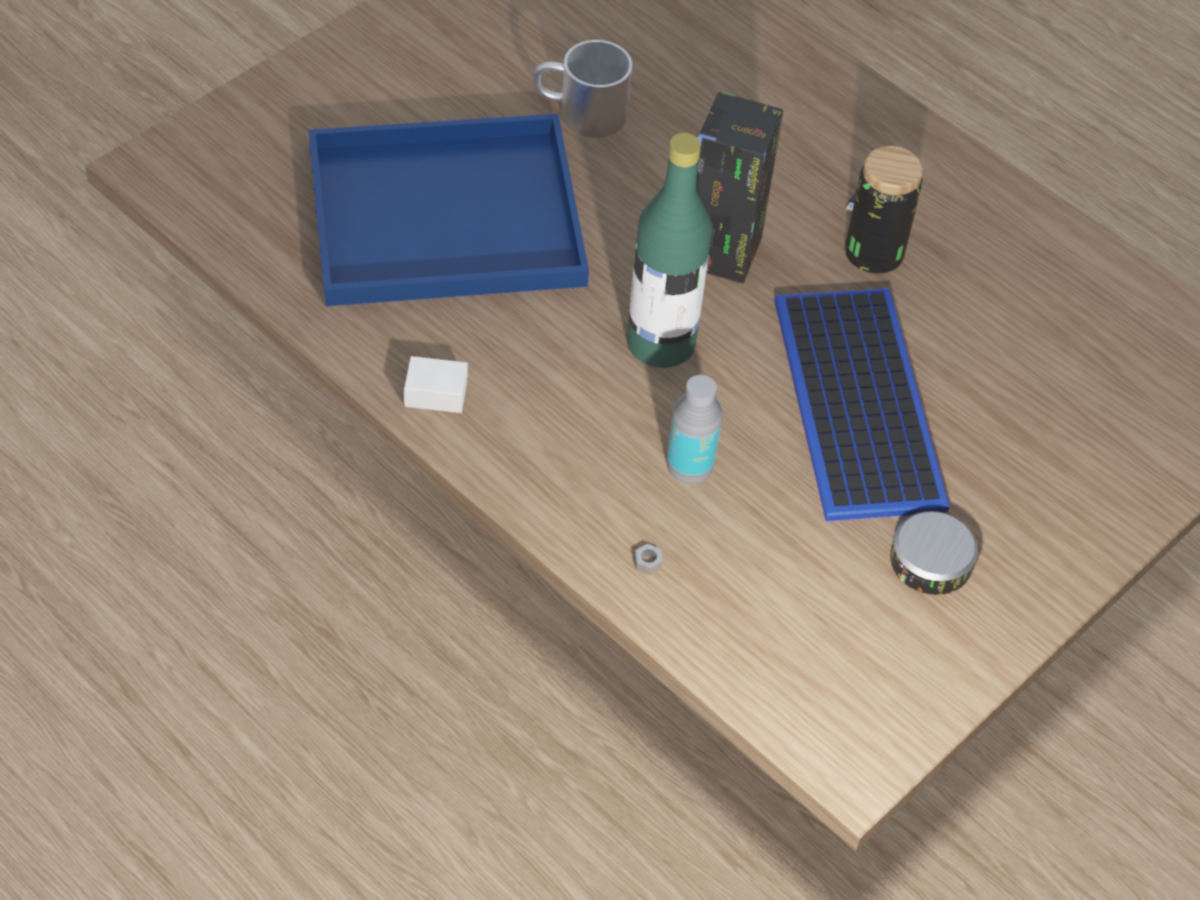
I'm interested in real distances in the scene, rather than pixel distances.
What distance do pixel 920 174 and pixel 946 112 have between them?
1236mm

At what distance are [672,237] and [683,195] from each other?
4.8cm

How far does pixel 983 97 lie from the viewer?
3603mm

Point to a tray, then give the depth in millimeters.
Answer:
(445, 209), 2504 millimeters

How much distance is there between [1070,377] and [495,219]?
2.180 feet

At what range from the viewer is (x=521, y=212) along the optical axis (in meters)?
2.508

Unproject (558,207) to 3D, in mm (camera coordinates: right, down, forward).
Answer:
(-47, -277, 2516)

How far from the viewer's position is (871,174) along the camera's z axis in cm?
238.1

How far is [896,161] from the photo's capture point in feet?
7.855

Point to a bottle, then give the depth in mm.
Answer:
(670, 264), 2253 mm

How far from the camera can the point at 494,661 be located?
2897 mm

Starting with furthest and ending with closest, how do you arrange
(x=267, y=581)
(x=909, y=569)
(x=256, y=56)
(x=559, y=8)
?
(x=256, y=56)
(x=267, y=581)
(x=559, y=8)
(x=909, y=569)

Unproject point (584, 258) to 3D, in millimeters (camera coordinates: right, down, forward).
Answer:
(-17, -212, 2438)

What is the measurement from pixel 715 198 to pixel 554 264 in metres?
0.206

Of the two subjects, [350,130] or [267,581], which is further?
[267,581]

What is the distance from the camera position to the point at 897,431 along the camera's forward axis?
2328mm

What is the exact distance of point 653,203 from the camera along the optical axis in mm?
2235

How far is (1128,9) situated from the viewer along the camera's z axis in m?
3.755
